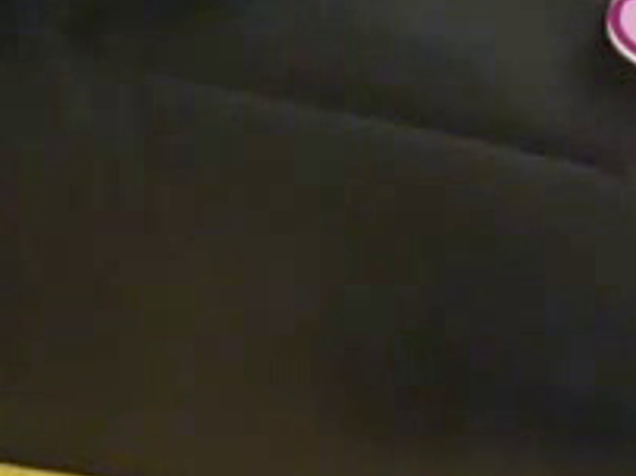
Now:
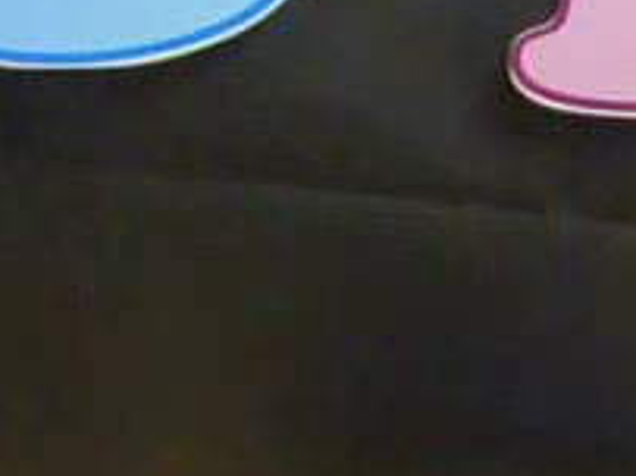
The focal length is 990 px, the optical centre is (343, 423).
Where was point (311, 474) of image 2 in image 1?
[345, 422]
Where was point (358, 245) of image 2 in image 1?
[431, 187]
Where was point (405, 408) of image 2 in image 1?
[456, 361]
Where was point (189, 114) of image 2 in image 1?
[271, 32]
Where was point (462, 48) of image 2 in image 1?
out of view
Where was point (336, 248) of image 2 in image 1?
[408, 188]
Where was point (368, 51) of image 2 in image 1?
out of view
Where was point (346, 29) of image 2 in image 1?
out of view
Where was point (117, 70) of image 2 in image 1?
out of view
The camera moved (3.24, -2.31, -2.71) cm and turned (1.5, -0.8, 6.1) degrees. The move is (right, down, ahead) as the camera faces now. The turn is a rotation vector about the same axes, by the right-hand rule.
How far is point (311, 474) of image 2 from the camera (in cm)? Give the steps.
In image 1: (345, 422)
Lens distortion: too large to triangulate
Estimated depth ≈ 62.6 cm
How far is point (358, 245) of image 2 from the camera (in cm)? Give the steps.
In image 1: (431, 187)
Lens distortion: too large to triangulate
Estimated depth ≈ 57.6 cm
